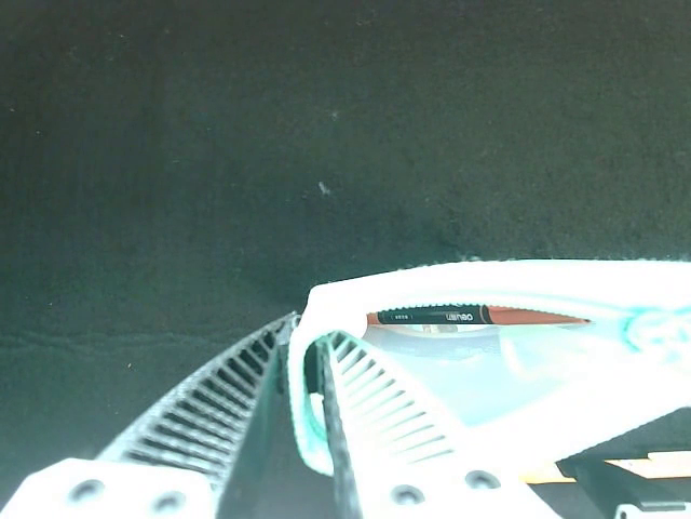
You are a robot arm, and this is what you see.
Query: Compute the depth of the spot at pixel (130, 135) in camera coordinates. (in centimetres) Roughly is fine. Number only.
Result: 27
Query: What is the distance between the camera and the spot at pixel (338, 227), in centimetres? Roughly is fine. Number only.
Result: 26
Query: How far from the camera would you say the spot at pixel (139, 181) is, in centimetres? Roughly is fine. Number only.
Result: 26
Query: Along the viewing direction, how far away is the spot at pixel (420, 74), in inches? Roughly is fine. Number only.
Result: 10
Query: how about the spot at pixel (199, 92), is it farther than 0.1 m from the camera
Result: yes
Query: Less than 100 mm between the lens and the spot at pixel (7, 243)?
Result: no
